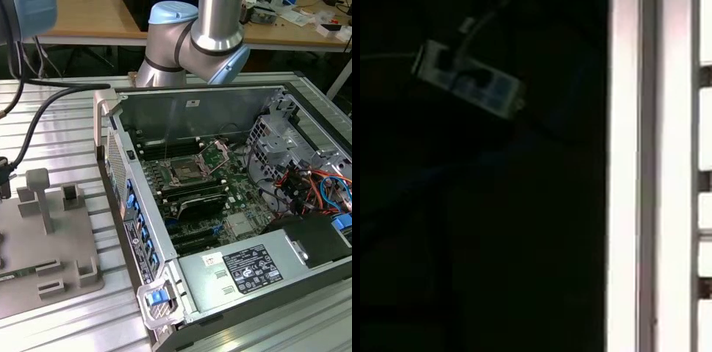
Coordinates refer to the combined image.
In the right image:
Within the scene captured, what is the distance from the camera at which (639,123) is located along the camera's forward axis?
0.255 meters

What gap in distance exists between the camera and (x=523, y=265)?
113.1cm

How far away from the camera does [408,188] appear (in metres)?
1.291

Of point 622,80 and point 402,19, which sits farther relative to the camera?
point 402,19

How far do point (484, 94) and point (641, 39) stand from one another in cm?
97.9

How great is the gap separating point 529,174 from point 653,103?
0.895 m

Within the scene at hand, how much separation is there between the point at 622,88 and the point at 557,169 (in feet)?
2.829

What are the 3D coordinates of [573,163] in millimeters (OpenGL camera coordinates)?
(60, 20, -1110)

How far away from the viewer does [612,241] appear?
25.5 centimetres

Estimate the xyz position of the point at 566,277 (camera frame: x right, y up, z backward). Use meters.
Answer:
(0.047, -0.159, -1.085)

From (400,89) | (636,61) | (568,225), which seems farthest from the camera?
(400,89)

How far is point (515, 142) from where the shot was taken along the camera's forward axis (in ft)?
3.865

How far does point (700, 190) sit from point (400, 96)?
1.138m

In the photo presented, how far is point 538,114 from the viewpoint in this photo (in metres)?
1.162

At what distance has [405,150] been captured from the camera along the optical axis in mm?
1306

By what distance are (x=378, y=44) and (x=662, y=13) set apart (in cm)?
118.8

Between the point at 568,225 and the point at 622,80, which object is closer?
the point at 622,80

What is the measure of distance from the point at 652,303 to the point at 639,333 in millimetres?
12

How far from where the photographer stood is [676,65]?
10.06 inches

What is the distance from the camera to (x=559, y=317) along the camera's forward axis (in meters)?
1.079

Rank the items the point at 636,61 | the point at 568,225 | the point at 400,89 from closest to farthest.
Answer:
the point at 636,61, the point at 568,225, the point at 400,89

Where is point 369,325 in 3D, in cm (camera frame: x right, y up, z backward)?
(-29.5, -26.9, -129.3)
